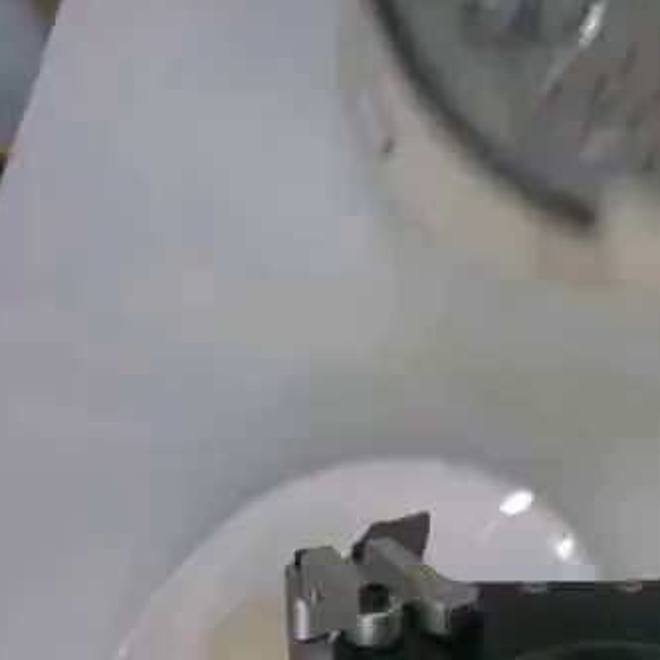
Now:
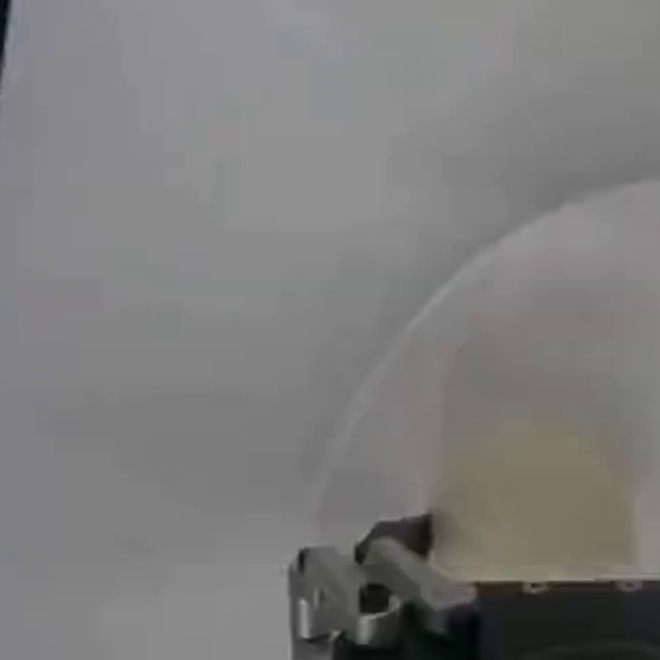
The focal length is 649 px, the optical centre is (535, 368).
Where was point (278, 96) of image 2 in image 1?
[129, 389]
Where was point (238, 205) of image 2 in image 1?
[93, 457]
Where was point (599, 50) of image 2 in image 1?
[346, 365]
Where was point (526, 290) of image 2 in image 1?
[276, 521]
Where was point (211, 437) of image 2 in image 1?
[52, 608]
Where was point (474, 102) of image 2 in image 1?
[260, 395]
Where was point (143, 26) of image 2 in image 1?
[42, 343]
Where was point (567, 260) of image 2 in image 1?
[305, 503]
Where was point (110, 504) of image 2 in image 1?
out of view
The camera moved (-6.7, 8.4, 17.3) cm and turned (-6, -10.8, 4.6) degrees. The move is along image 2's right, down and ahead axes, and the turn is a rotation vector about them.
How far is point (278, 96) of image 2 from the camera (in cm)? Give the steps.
Match in image 1: (129, 389)
Lens distortion: small
Without the rotation = (129, 389) rotated by (6, 10.8, -4.6) degrees = (283, 347)
Shift in y = 347 - 96 = 251 px
Pixels from centre = 347 - 368 = -21 px
Depth = (focal length * move down - pixels from centre * move ahead) / shift = (649 * 8.4 - (-21) * 17.3) / 251 = (5451.6 - (-363.3)) / 251 = 5814.9 / 251 = 23.2 cm
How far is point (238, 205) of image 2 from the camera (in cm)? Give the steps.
Match in image 1: (93, 457)
Lens distortion: too large to triangulate
Depth ≈ 22.4 cm
